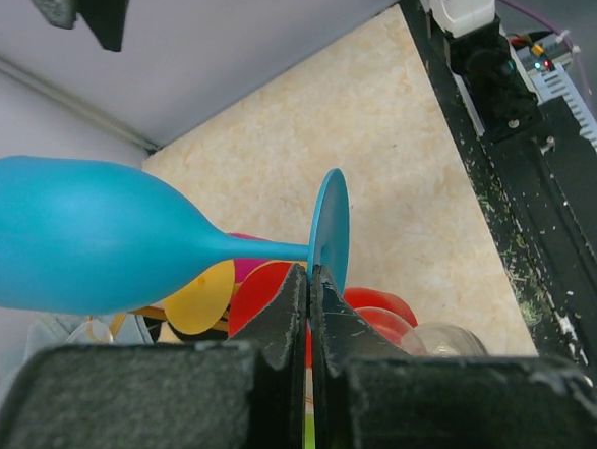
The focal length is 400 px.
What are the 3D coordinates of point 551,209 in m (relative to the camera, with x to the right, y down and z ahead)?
(0.315, -0.019, 0.481)

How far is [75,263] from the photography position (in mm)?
131

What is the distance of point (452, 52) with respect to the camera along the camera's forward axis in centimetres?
47.6

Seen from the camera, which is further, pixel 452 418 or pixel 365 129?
pixel 365 129

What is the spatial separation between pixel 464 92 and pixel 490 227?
217mm

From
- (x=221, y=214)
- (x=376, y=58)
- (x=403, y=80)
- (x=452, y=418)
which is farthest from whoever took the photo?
(x=221, y=214)

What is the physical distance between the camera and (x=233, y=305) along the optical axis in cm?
27.2

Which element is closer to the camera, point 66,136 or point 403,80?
point 403,80

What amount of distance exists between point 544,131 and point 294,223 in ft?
1.31

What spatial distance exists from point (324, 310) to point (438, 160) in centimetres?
53.9

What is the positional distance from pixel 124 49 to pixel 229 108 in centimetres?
23.4

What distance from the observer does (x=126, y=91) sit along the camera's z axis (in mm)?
897

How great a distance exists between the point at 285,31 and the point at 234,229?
0.42 meters

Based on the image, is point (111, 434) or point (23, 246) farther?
point (23, 246)

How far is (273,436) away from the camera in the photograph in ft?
0.17

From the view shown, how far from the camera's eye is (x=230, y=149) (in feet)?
2.80

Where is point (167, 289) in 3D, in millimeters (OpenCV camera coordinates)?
(-49, 24, 149)

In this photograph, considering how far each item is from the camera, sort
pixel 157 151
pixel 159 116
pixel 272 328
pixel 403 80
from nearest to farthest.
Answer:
pixel 272 328 < pixel 403 80 < pixel 159 116 < pixel 157 151

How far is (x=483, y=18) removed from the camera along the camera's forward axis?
44.3cm

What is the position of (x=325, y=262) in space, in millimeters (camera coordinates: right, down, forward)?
(12, 16, 167)

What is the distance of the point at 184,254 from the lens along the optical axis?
0.480 ft

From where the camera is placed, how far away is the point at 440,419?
0.098 feet

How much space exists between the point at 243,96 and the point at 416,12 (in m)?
0.42
